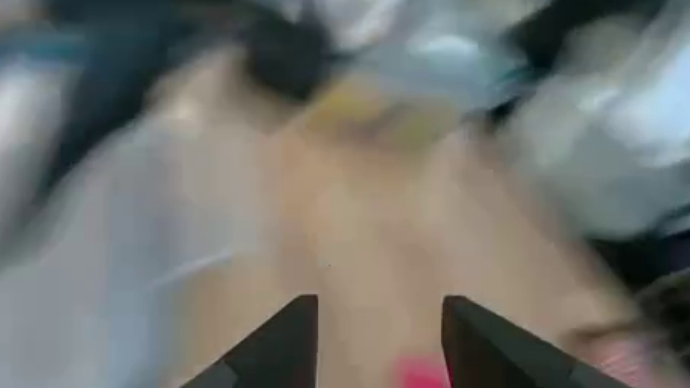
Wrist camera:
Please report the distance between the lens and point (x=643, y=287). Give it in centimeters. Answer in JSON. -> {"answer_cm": 34.2}
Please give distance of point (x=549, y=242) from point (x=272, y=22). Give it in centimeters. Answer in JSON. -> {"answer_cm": 28.1}
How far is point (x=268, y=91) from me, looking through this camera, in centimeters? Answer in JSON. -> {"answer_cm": 19.1}
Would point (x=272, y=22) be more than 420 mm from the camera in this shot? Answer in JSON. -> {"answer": false}
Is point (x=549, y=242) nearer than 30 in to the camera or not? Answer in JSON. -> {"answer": true}
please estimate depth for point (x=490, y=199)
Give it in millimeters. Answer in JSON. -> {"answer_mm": 385}
